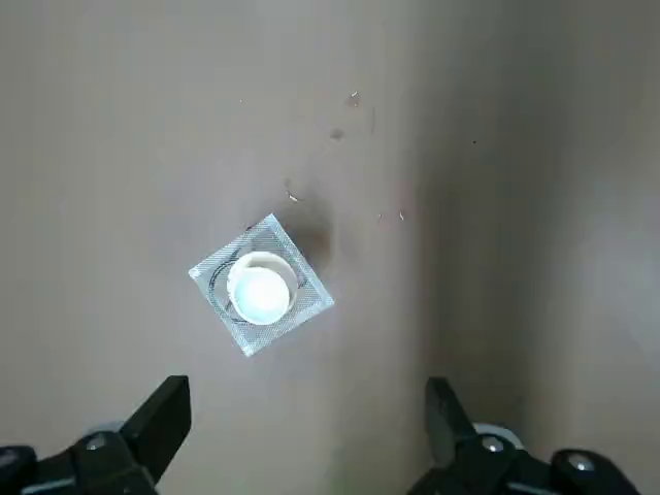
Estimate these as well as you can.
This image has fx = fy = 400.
(1) Camera-to-small white crucible near (260, 288) range? Answer in centimetres. Tell me briefly.
Solution: 44.8 centimeters.
(2) What's the distance to the spot at pixel (141, 78) from the camera position? Answer in centimetres. Answer in a sentence.
Solution: It's 56.1 centimeters away.
(3) What's the distance from my viewpoint to the spot at pixel (465, 334)? Answer in centimetres. Answer in a sentence.
Solution: The depth is 60.2 centimeters.
(4) How far does the spot at pixel (316, 130) sit from the small white crucible near (260, 288)? Answer in centimetres. Tell me briefly.
Solution: Approximately 24.7 centimeters.
(5) How far away does the spot at pixel (349, 457) sit from the point where this was shot? Answer in centimetres. Tell me briefly.
Solution: Somewhere near 64.6 centimeters.
(6) From where this photo was taken, how far away is the spot at pixel (253, 186)? Answer in centimetres. Tell me briefly.
Solution: 57.9 centimeters.
